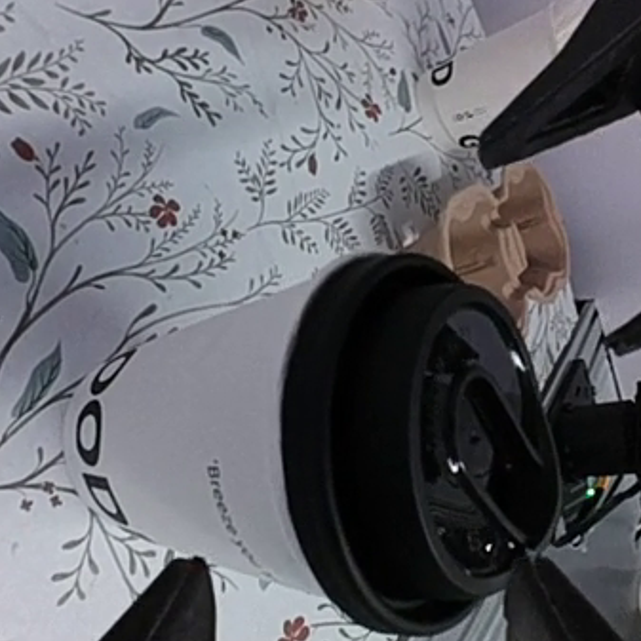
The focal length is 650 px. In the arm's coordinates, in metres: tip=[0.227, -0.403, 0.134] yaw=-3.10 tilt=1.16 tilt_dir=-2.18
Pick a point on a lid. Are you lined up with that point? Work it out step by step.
Lid: at (423, 468)
Going straight down, the gripper lands at: (10, 527)
Offset right in the image: about 0.020 m
Offset up in the image: about 0.021 m
Image right, in the arm's axes = (cos(yaw), sin(yaw)) = (cos(-3.10), sin(-3.10)) = (-0.999, -0.042)
Image up, in the arm's axes = (-sin(yaw), cos(yaw)) = (0.042, -0.999)
Move = offset right * image right + offset up * image up = 0.020 * (-0.999, -0.042) + 0.021 * (0.042, -0.999) = (-0.019, -0.022) m
Goal = tip + move = (0.227, -0.403) + (-0.019, -0.022) = (0.208, -0.425) m
Length of the move = sqrt((-0.019)^2 + (-0.022)^2) = 0.029 m
Lined up (within 0.02 m)? 0.029 >= 0.02, so no
